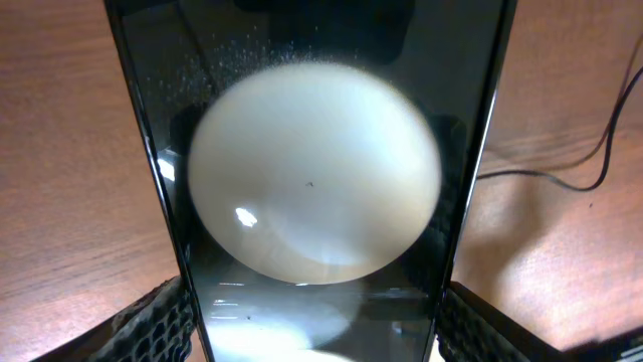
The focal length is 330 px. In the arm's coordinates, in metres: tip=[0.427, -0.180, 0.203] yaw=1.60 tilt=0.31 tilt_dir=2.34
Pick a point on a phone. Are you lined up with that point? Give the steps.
Phone: at (195, 44)
Spot straight below the gripper: (318, 296)
Gap right in the picture ~ -0.026 m
Gap up in the picture ~ 0.066 m
Picture right, in the arm's axes = (cos(yaw), sin(yaw)) = (cos(1.60), sin(1.60)) = (-0.029, 1.000)
Picture up, in the arm's axes = (-sin(yaw), cos(yaw)) = (-1.000, -0.029)
Move = gap right * picture right + gap up * picture up = -0.026 * (-0.029, 1.000) + 0.066 * (-1.000, -0.029) = (-0.065, -0.028) m
New position = tip + move = (0.427, -0.180) + (-0.065, -0.028) = (0.362, -0.208) m
Length of the move = sqrt((-0.065)**2 + (-0.028)**2) = 0.071 m
Lined up (within 0.02 m)? 0.071 >= 0.02, so no
